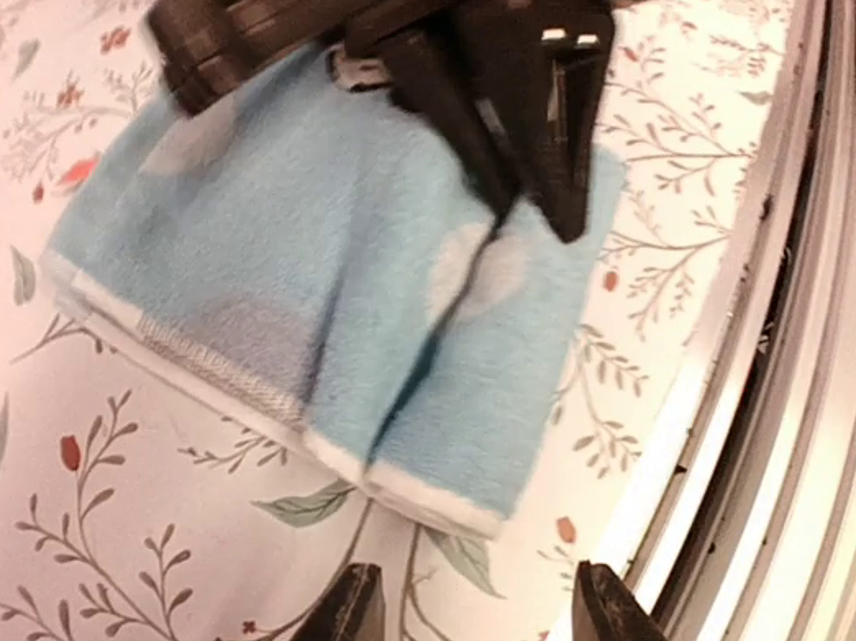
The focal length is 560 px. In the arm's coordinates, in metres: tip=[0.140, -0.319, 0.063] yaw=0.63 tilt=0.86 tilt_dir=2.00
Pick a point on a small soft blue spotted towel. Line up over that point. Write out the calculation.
Small soft blue spotted towel: at (287, 248)
Spot straight below the gripper: (430, 564)
Gap right in the image ≈ -0.048 m
Gap up in the image ≈ 0.091 m
Image right, in the arm's axes = (cos(yaw), sin(yaw)) = (cos(0.63), sin(0.63)) = (0.808, 0.589)
Image up, in the arm's axes = (-sin(yaw), cos(yaw)) = (-0.589, 0.808)
Move = gap right × image right + gap up × image up = -0.048 × (0.808, 0.589) + 0.091 × (-0.589, 0.808) = (-0.092, 0.045) m
Goal = tip + move = (0.140, -0.319) + (-0.092, 0.045) = (0.048, -0.274) m
Length of the move = √((-0.092)² + 0.045²) = 0.102 m
Lined up before the move (within 0.02 m)? 0.102 ≥ 0.02, so no
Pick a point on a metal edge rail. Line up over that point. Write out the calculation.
Metal edge rail: at (709, 350)
Spot straight below the gripper: (430, 564)
Gap right in the image ≈ 0.102 m
Gap up in the image ≈ 0.070 m
Image right, in the arm's axes = (cos(yaw), sin(yaw)) = (cos(0.63), sin(0.63)) = (0.808, 0.589)
Image up, in the arm's axes = (-sin(yaw), cos(yaw)) = (-0.589, 0.808)
Move = gap right × image right + gap up × image up = 0.102 × (0.808, 0.589) + 0.070 × (-0.589, 0.808) = (0.041, 0.117) m
Goal = tip + move = (0.140, -0.319) + (0.041, 0.117) = (0.181, -0.202) m
Length of the move = √(0.041² + 0.117²) = 0.124 m
Lined up before the move (within 0.02 m)? 0.124 ≥ 0.02, so no
